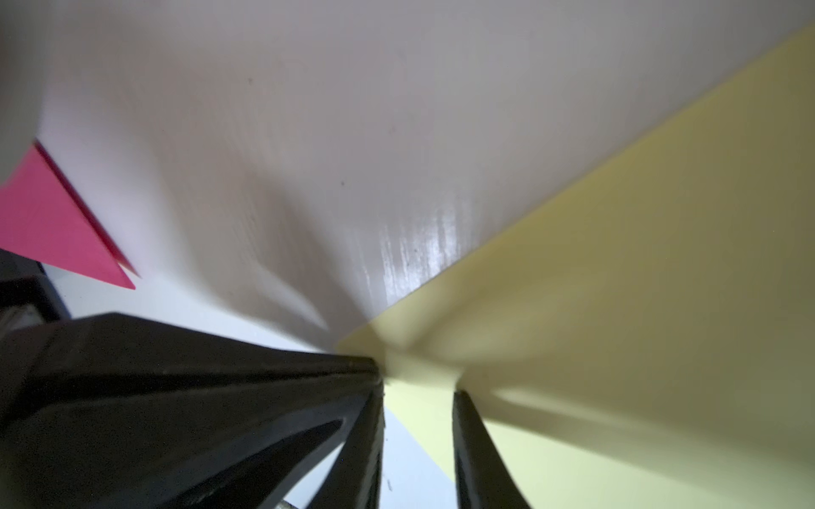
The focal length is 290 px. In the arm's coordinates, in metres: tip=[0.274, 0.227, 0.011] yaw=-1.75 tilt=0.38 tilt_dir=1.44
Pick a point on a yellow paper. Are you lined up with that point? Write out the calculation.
Yellow paper: at (621, 329)
Spot straight below the gripper: (421, 394)
Error right in the image ≈ 0.048 m
Error up in the image ≈ 0.045 m
Image right, in the arm's axes = (cos(yaw), sin(yaw)) = (cos(-1.75), sin(-1.75)) = (-0.178, -0.984)
Image up, in the arm's axes = (-sin(yaw), cos(yaw)) = (0.984, -0.178)
Move = error right × image right + error up × image up = 0.048 × (-0.178, -0.984) + 0.045 × (0.984, -0.178) = (0.036, -0.055) m
New position = tip + move = (0.274, 0.227) + (0.036, -0.055) = (0.310, 0.172) m
Distance to move = √(0.036² + (-0.055)²) = 0.066 m
Lined up (within 0.02 m)? 0.066 ≥ 0.02, so no
